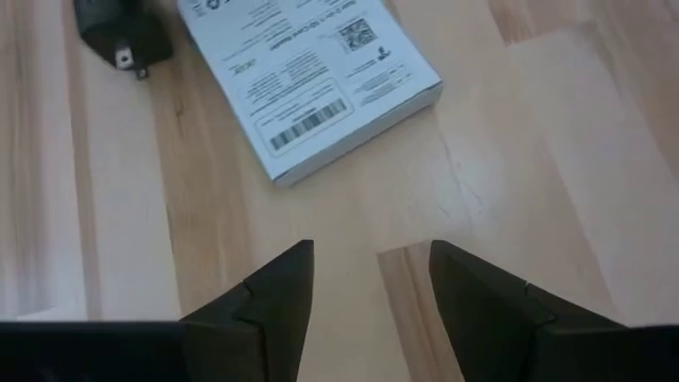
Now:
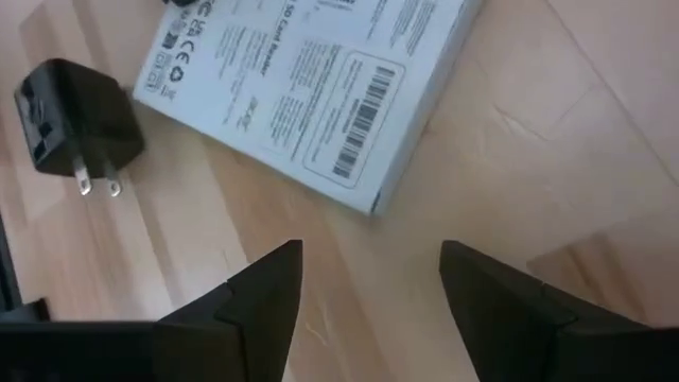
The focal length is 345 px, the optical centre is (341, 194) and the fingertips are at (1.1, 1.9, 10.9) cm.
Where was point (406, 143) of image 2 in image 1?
[324, 154]
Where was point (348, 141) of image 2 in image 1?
[292, 129]
